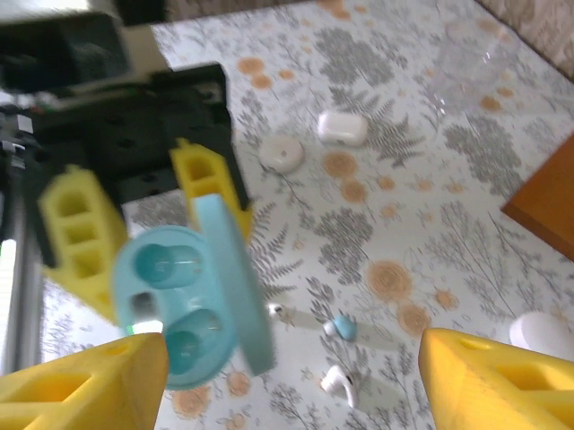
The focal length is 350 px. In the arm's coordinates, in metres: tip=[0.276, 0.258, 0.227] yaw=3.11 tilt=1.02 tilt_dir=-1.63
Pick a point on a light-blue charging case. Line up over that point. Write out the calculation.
Light-blue charging case: pixel (190, 278)
Spot straight below the gripper: (279, 410)
Offset right in the picture ≈ -0.037 m
Offset up in the picture ≈ 0.031 m
Picture right, in the arm's axes = (cos(yaw), sin(yaw)) = (cos(3.11), sin(3.11)) = (-1.000, 0.032)
Picture up, in the arm's axes = (-sin(yaw), cos(yaw)) = (-0.032, -1.000)
Move = offset right × picture right + offset up × picture up = -0.037 × (-1.000, 0.032) + 0.031 × (-0.032, -1.000) = (0.036, -0.032) m
Goal = tip + move = (0.276, 0.258) + (0.036, -0.032) = (0.312, 0.226) m
Distance to move = √(0.036² + (-0.032)²) = 0.048 m
Already lined up (within 0.02 m)? 0.048 ≥ 0.02, so no
